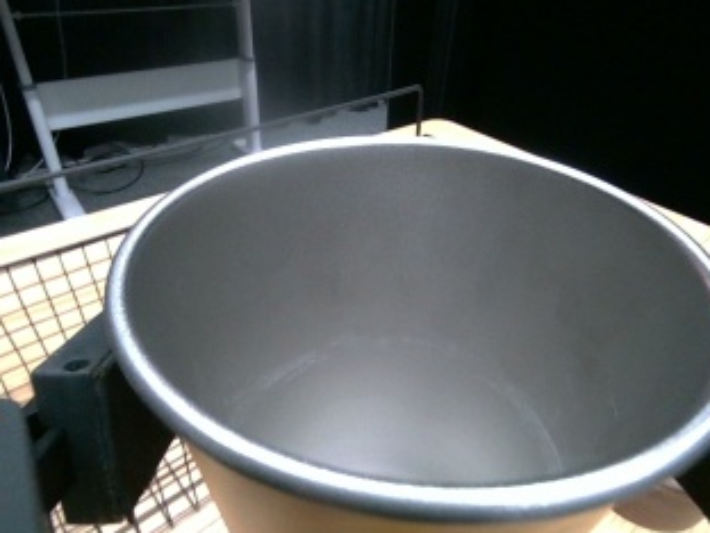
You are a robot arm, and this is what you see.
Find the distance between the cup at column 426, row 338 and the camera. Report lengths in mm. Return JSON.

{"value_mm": 137}

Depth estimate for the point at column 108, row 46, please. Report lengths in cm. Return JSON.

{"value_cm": 177.7}

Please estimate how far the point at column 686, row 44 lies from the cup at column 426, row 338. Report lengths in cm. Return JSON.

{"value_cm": 115.8}

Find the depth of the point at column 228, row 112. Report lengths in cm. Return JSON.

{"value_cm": 222.0}

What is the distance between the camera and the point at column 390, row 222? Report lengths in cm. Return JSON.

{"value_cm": 12.4}

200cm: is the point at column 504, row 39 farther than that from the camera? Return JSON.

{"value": false}

